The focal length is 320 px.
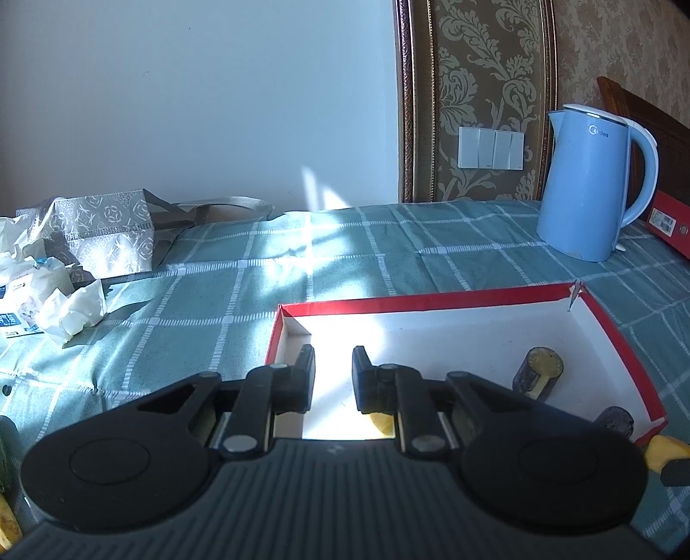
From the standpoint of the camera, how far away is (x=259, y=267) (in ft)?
1.327

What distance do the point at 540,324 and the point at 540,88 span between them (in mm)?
601

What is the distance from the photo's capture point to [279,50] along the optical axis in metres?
0.524

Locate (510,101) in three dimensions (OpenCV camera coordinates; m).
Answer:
(0.384, -0.376, 0.550)

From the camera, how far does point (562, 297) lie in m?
0.281

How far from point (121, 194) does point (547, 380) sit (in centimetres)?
51.0

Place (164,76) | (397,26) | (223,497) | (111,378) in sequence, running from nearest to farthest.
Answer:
(223,497), (111,378), (397,26), (164,76)

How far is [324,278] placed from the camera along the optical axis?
1.253 feet

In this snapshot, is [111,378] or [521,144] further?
[521,144]

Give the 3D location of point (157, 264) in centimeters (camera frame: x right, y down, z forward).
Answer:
(-25.3, -1.4, 41.0)

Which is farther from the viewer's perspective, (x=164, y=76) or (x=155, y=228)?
(x=164, y=76)

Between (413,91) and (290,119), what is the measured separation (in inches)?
10.09

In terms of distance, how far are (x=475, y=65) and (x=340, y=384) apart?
641 mm

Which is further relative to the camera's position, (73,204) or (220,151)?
(220,151)

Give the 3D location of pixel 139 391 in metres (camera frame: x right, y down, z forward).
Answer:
(-0.175, 0.106, 0.236)

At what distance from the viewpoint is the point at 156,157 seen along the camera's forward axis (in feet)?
2.008

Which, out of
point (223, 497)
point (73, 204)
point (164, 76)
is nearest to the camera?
point (223, 497)

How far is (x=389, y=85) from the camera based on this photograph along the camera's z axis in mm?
548

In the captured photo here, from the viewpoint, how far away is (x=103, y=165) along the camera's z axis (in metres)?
0.595

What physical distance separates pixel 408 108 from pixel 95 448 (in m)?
0.629

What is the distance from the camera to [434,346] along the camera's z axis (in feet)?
0.888

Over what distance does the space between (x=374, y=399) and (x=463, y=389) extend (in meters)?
0.032

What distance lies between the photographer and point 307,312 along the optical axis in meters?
0.288
